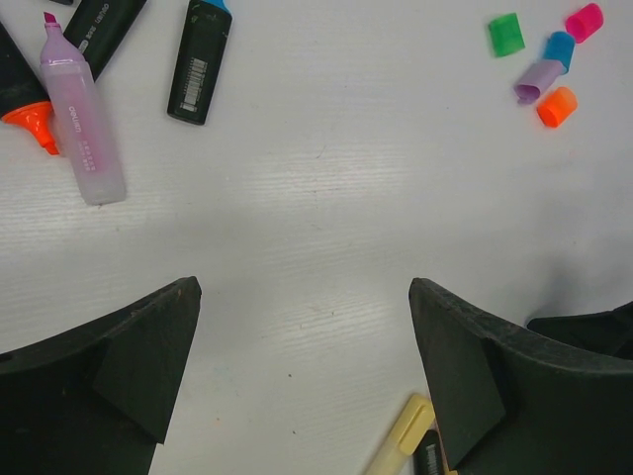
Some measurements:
the pastel purple pen distance from fingertips (inches):
6
the pink cap at (586, 22) or the stubby black plastic highlighter at (208, 24) nearest fingertips:
stubby black plastic highlighter
the blocky orange cap at (559, 106) lateral side relative to the gripper:
right
forward reach from the jaw tips to the blocky orange cap at (559, 106) (inches):
9
